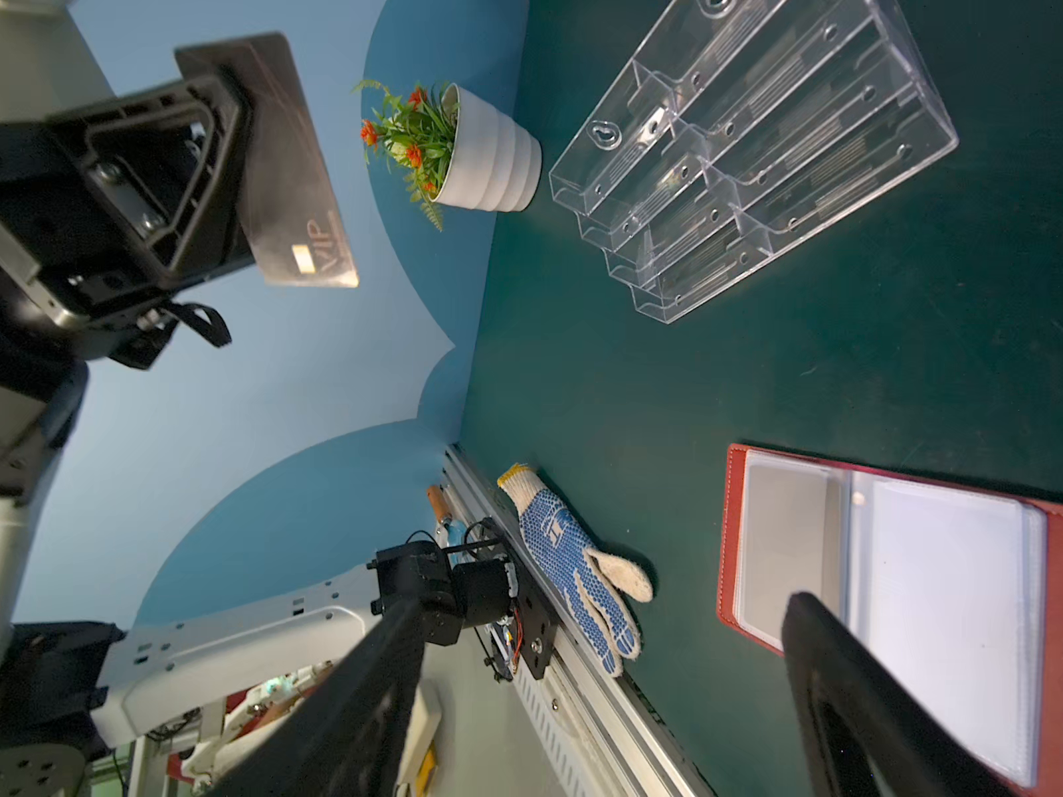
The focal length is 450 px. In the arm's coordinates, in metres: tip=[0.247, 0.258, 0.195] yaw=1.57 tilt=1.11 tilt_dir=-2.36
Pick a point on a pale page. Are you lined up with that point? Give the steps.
Pale page: at (939, 593)
Where the gripper would land if it went straight down: (933, 565)
Error right in the image ≈ 0.000 m
Error up in the image ≈ -0.011 m
Image right, in the arm's axes = (cos(yaw), sin(yaw)) = (cos(1.57), sin(1.57)) = (0.001, 1.000)
Image up, in the arm's axes = (-sin(yaw), cos(yaw)) = (-1.000, 0.001)
Move = error right * image right + error up * image up = 0.000 * (0.001, 1.000) + (-0.011) * (-1.000, 0.001) = (0.011, 0.000) m
Target = tip + move = (0.247, 0.258) + (0.011, 0.000) = (0.258, 0.258) m
Distance to move = sqrt(0.011^2 + 0.000^2) = 0.011 m
Lined up (within 0.02 m)? 0.011 < 0.02, so yes
